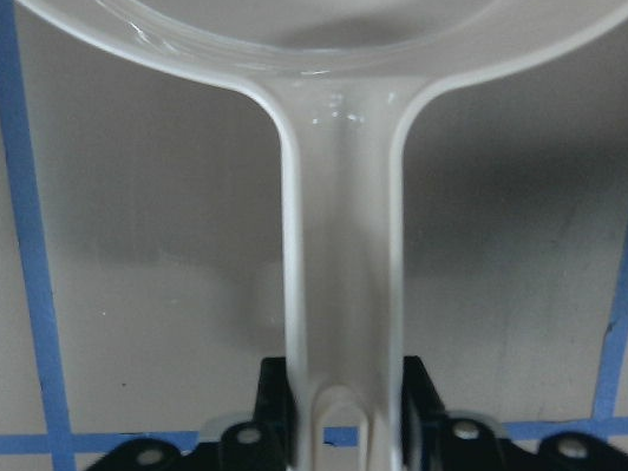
Is the surface at (347, 165) nearer to the point the photo was taken from than the surface at (471, 460)? nope
How far away from the viewer does the surface at (150, 207) sit (meters)? 0.205m
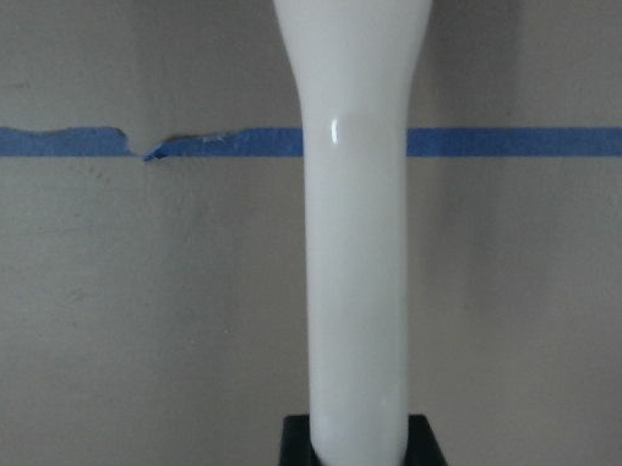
Is the surface at (437, 36) nearer to the point the photo was taken from than the surface at (50, 392)? yep
How far away from the viewer does the surface at (185, 130) sit (meters)? 0.187m
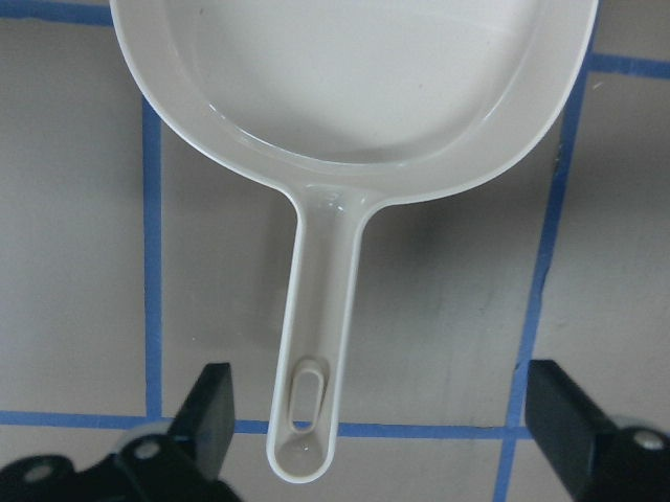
Is the surface at (492, 480) nearer to the point the photo was taken from than the surface at (226, 212)? nope
How far away from the viewer does the surface at (173, 68) sit (meters)? 0.262m
